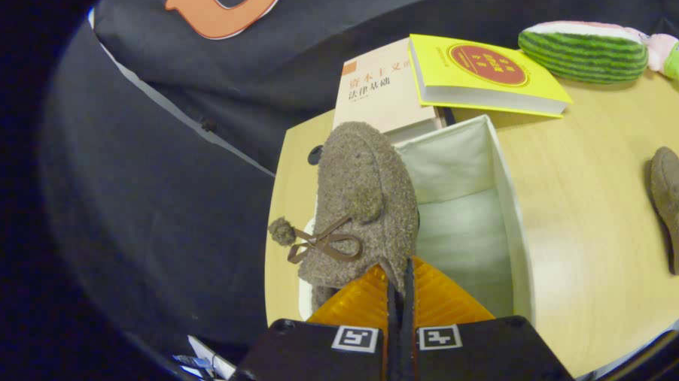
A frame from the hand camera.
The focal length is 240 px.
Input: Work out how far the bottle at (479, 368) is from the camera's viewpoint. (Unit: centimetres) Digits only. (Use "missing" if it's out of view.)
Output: missing
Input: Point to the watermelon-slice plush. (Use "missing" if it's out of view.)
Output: (583, 54)
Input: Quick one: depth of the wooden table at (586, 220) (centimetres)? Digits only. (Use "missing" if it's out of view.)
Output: 19.1
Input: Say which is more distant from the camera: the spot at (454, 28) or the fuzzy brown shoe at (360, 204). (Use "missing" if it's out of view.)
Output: spot at (454, 28)
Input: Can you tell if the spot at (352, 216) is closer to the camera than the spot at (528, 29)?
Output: Yes
